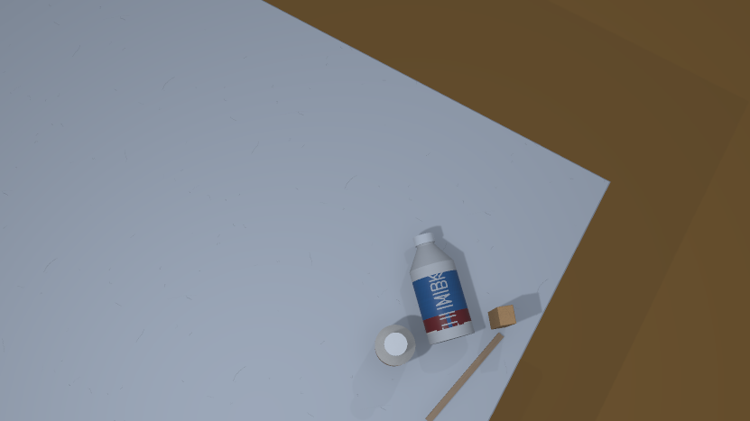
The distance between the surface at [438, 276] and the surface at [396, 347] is 12 cm.
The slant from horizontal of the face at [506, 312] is 0 degrees.
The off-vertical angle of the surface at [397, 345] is 90 degrees.
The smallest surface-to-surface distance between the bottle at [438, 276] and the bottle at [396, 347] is 2 cm.
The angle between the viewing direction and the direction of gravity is 12 degrees.
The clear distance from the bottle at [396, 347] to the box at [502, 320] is 11 cm.
